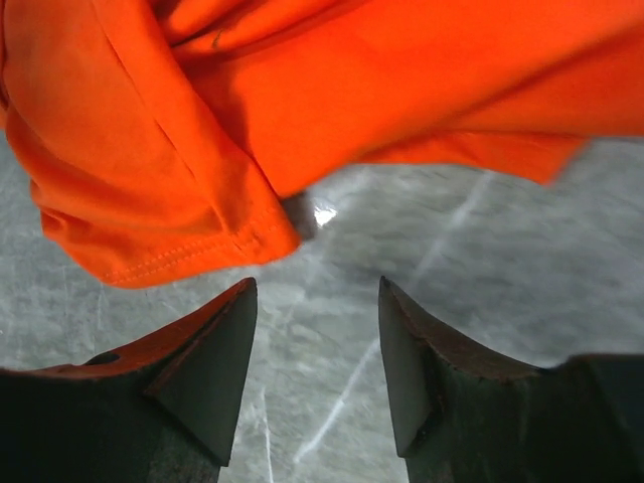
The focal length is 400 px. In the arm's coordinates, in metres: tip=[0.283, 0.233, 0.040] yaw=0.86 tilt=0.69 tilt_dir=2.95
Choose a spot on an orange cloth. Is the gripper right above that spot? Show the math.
Orange cloth: at (164, 120)
Going straight down, the gripper lands at: (341, 265)
Error right in the picture ≈ -0.061 m
Error up in the picture ≈ 0.061 m
Picture right, in the arm's axes = (cos(yaw), sin(yaw)) = (cos(0.86), sin(0.86)) = (0.652, 0.758)
Picture up, in the arm's axes = (-sin(yaw), cos(yaw)) = (-0.758, 0.652)
Move = error right × picture right + error up × picture up = -0.061 × (0.652, 0.758) + 0.061 × (-0.758, 0.652) = (-0.086, -0.006) m
Goal = tip + move = (0.283, 0.233) + (-0.086, -0.006) = (0.197, 0.227) m
Length of the move = √((-0.086)² + (-0.006)²) = 0.086 m
Lined up (within 0.02 m)? 0.086 ≥ 0.02, so no
